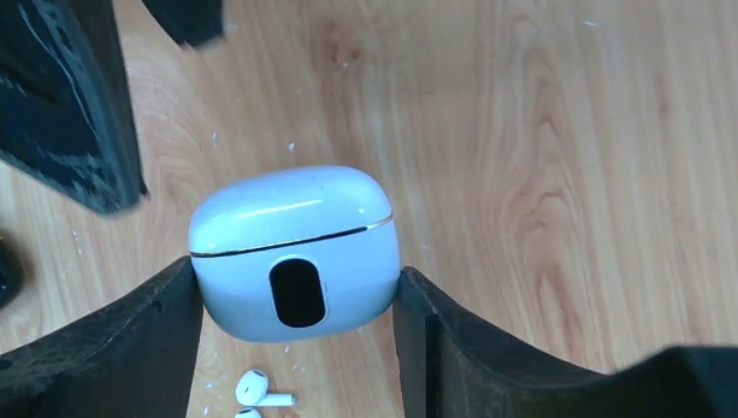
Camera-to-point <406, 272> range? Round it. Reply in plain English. About 13 cm.
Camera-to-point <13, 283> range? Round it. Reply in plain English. About 23 cm.
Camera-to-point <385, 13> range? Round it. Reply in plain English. About 27 cm.
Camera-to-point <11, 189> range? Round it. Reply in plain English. About 24 cm.
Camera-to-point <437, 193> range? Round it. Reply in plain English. About 28 cm.
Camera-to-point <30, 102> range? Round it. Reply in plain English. About 8 cm.
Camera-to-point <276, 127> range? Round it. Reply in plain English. Around 27 cm.
